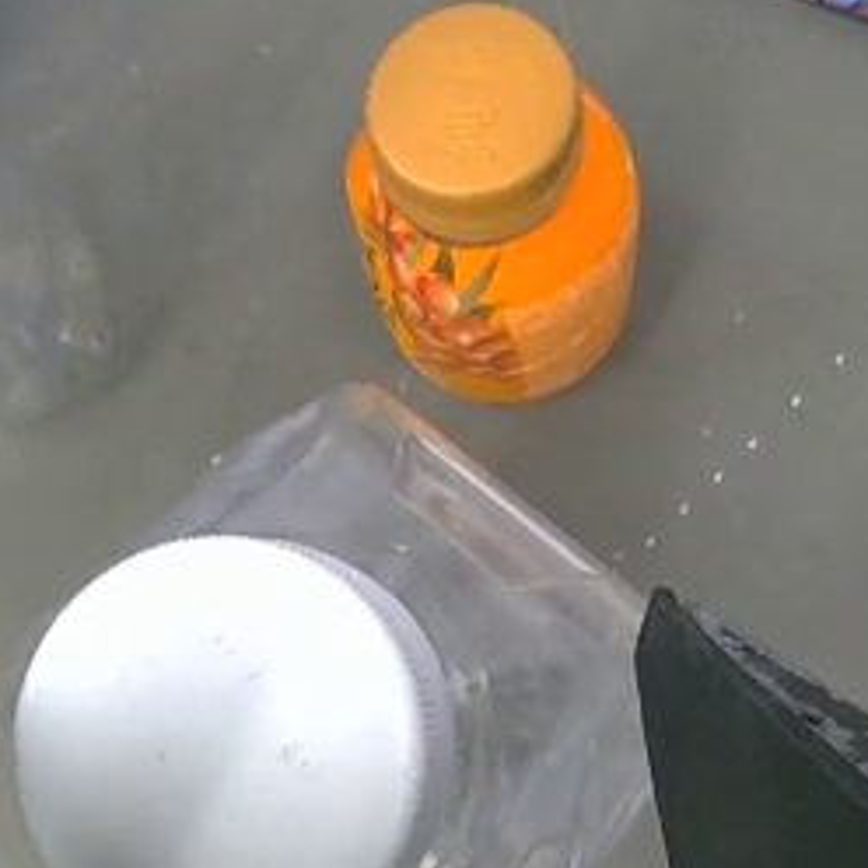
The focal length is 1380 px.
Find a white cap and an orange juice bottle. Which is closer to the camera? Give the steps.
White cap: at (236, 729), depth ≈ 12.3 cm
Orange juice bottle: at (491, 169), depth ≈ 24.5 cm
Compare the depths: 12.3 < 24.5
Closer to the camera: white cap
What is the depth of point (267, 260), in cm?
37.6
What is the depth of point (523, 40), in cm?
24.9
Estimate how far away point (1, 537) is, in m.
0.375
